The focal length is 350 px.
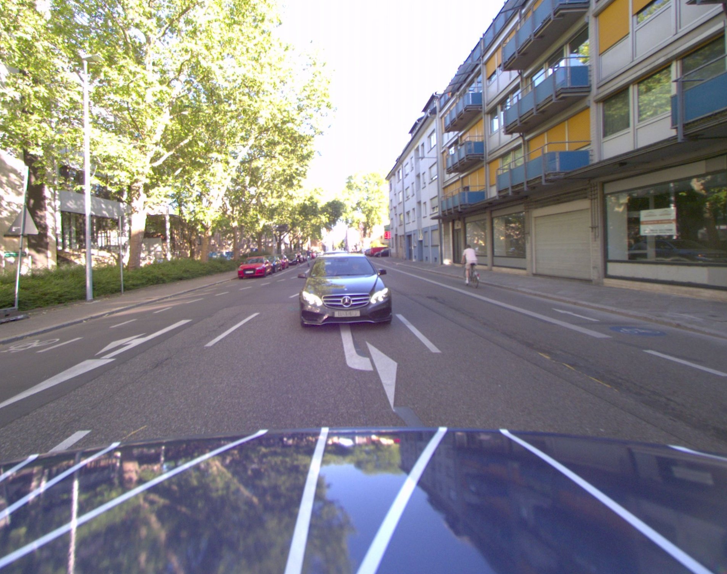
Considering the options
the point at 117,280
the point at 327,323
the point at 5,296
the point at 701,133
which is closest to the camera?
the point at 327,323

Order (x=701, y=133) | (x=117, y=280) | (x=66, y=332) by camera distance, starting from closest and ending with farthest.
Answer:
(x=701, y=133) → (x=66, y=332) → (x=117, y=280)

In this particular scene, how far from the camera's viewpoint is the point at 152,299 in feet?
42.6

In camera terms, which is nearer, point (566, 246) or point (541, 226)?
point (566, 246)

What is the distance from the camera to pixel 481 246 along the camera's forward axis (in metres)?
24.0

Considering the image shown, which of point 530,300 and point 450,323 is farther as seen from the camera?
point 530,300

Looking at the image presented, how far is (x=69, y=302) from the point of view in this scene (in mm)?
10715

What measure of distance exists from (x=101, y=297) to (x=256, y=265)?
34.9ft

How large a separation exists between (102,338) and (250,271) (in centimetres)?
1480

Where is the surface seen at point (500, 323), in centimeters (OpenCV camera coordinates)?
(301, 77, 829)

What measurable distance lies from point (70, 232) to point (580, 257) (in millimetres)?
35883

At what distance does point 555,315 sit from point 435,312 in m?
2.76

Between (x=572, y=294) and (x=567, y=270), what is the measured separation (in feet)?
9.61

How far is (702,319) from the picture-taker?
7.87 metres

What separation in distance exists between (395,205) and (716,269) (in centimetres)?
4305

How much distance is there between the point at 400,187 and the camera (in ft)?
148

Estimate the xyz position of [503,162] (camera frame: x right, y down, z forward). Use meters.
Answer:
(7.07, -6.45, 18.25)

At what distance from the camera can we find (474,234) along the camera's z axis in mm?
23871

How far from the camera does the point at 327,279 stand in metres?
8.87

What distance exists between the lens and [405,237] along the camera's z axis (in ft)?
142

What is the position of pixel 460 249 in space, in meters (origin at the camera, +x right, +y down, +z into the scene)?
(6.58, -2.71, 24.98)

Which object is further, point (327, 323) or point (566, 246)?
point (566, 246)

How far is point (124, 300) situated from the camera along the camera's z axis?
12499 mm
